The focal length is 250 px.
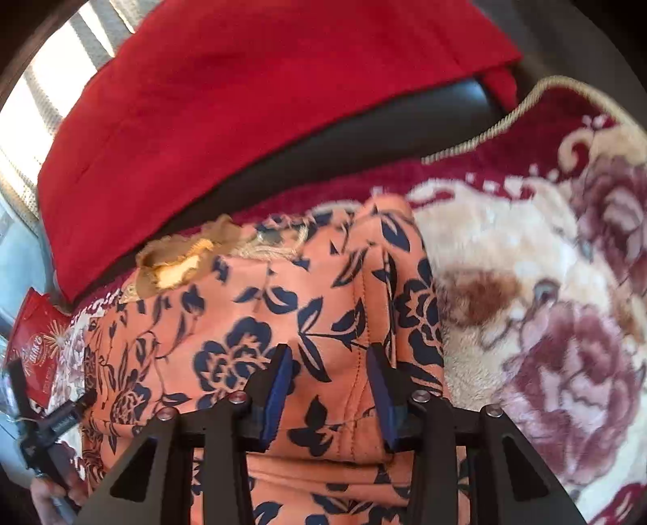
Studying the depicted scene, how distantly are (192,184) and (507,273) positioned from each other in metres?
0.443

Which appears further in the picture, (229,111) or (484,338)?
(229,111)

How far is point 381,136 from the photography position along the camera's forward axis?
0.961 ft

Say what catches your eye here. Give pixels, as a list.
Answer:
- garment [283,307]

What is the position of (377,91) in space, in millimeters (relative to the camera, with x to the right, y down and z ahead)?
(69, -265, 263)

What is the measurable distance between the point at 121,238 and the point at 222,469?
0.586 meters

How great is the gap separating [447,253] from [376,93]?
0.816 ft

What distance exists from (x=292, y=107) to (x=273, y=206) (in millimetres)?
150

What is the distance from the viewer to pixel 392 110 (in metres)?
0.274

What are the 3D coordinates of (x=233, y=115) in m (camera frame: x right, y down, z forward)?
(-0.143, -0.252, 0.290)

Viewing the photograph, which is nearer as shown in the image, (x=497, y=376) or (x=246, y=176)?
(x=497, y=376)

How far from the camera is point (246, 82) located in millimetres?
265

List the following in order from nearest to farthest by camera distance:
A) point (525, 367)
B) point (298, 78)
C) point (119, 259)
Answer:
point (525, 367) → point (298, 78) → point (119, 259)

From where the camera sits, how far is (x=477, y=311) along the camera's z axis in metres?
0.161

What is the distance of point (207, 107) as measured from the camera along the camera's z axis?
0.284 m

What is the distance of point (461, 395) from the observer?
0.430ft

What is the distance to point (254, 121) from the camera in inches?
11.55

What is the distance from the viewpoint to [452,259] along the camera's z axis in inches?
7.65
